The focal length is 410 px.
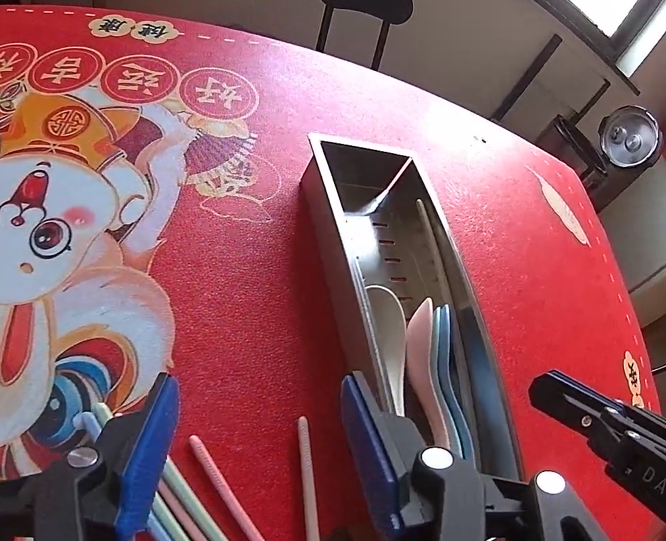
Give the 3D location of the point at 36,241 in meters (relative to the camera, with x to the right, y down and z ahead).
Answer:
(-0.173, -0.018, 0.192)

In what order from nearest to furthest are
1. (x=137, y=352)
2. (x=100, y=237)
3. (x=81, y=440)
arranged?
1. (x=81, y=440)
2. (x=137, y=352)
3. (x=100, y=237)

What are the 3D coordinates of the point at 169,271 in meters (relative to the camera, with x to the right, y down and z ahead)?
(-0.095, 0.001, 0.222)

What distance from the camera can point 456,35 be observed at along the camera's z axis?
109.1 centimetres

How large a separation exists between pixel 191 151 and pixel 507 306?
292 mm

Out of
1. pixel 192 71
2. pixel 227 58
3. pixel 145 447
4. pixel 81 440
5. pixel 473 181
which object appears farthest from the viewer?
pixel 473 181

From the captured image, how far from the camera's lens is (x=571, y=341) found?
1.195 feet

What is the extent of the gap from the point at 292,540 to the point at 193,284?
0.15m

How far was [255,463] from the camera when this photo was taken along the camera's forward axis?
189mm

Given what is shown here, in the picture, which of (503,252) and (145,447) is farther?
(503,252)

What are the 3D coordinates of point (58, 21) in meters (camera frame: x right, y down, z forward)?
(-0.281, -0.278, 0.302)

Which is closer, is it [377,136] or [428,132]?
[377,136]

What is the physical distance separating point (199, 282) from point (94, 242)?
6.9 centimetres

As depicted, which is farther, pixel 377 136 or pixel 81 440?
pixel 377 136

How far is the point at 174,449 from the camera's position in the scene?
0.575 ft

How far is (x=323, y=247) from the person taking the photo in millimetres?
271

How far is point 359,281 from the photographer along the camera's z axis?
8.82 inches

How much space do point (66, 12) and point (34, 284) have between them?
1.167ft

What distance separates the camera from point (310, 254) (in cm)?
27.3

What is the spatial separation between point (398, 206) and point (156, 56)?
10.43 inches

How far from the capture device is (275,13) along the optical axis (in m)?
0.99

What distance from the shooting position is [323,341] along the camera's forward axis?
0.799 feet

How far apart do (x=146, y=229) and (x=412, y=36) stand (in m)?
1.18
